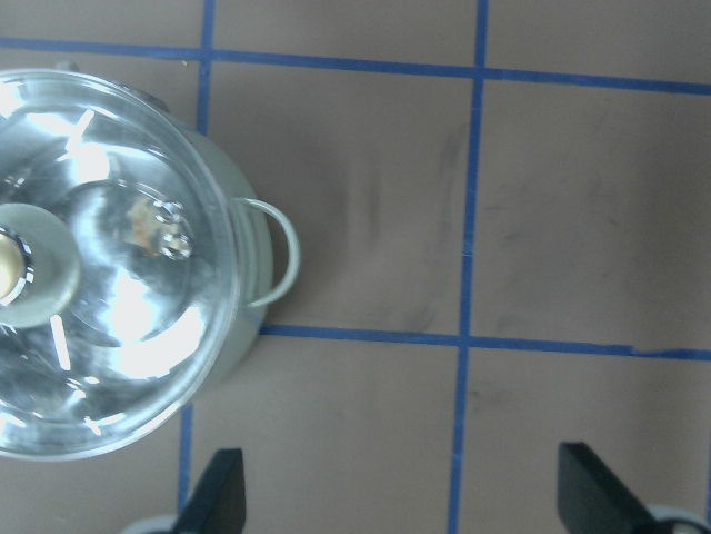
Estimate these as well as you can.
Q: If the end effector should aim straight at the lid, what in-plane move is needed?
A: 0.194 m left, 0.028 m up
Q: What is the depth gap between the gripper fingertips and the lid, along the approach direction only?
A: 0.234 m
